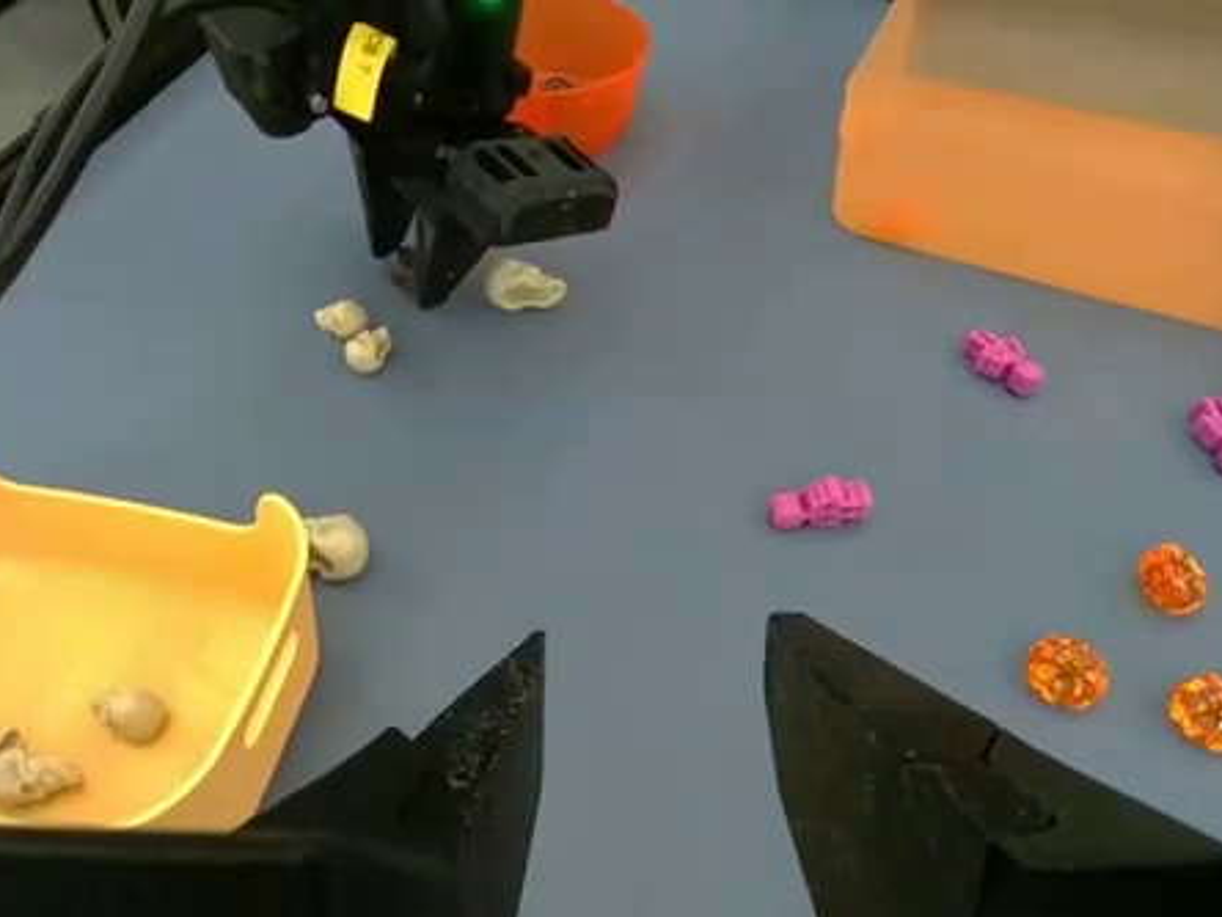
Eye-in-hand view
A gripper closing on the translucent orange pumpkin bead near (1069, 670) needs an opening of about 1.0 in.
